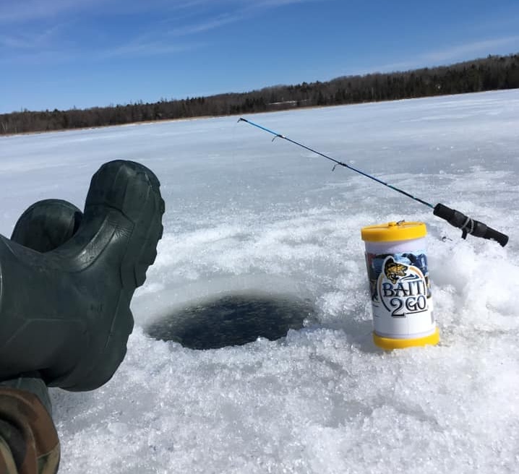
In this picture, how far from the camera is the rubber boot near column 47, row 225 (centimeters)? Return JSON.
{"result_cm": 107.0}

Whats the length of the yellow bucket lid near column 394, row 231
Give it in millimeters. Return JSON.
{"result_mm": 88}

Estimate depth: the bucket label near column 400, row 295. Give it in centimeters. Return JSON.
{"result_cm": 98.1}

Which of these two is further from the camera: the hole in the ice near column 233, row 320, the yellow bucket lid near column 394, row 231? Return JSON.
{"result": "hole in the ice"}

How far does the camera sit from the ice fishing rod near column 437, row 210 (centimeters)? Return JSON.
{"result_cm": 111.0}

